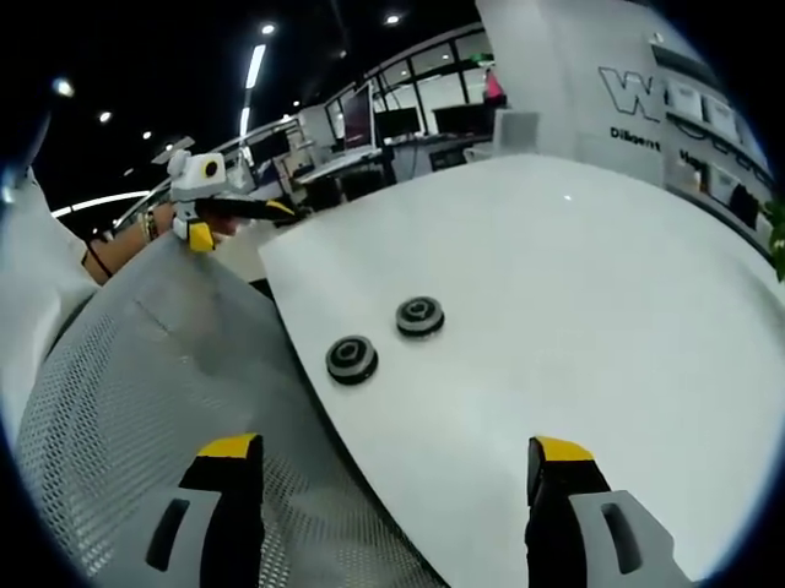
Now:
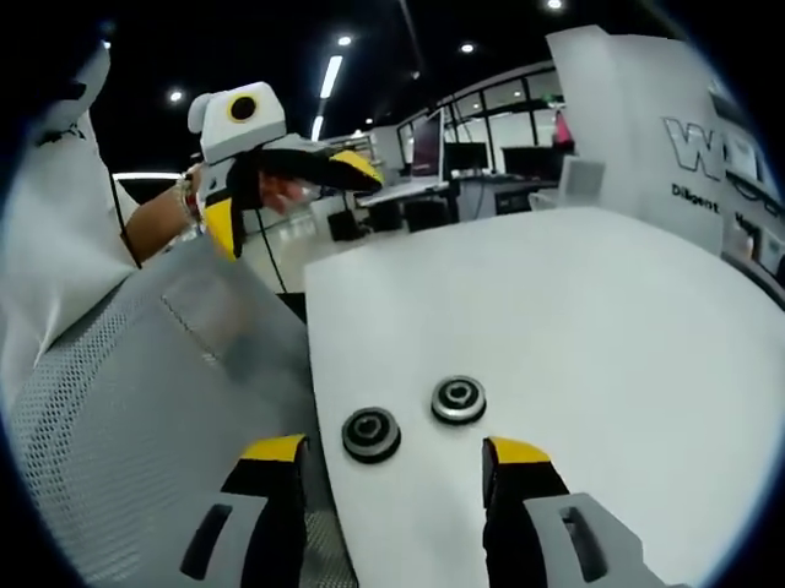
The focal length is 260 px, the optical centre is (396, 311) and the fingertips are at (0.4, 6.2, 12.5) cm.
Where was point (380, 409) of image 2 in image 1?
[356, 336]
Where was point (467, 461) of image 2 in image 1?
[437, 362]
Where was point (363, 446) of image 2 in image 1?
[346, 368]
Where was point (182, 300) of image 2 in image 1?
[155, 301]
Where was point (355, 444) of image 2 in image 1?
[338, 367]
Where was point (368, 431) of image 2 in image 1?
[348, 354]
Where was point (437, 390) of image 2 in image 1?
[399, 310]
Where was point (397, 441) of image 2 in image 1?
[374, 359]
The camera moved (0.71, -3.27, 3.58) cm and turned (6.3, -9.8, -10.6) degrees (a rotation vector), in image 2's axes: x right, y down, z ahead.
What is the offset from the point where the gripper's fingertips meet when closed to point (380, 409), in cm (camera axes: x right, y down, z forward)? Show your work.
In image 1: (356, 336)
Lens distortion: too large to triangulate
Estimated depth ≈ 18.5 cm
Right of the camera ≈ -1.1 cm
Down from the camera ≈ 7.4 cm
Offset = (right, down, depth) − fingertips = (-1.1, 7.4, 18.5) − (0.4, 6.2, 12.5) = (-1.5, 1.2, 6.0) cm
Between the fingers? no
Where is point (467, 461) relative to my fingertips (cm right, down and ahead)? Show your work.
In image 1: (437, 362)
Lens distortion: too large to triangulate
Estimated depth ≈ 15.3 cm
Right of the camera ≈ 5.0 cm
Down from the camera ≈ 10.4 cm
Offset = (right, down, depth) − fingertips = (5.0, 10.4, 15.3) − (0.4, 6.2, 12.5) = (4.6, 4.2, 2.8) cm
Between the fingers? no
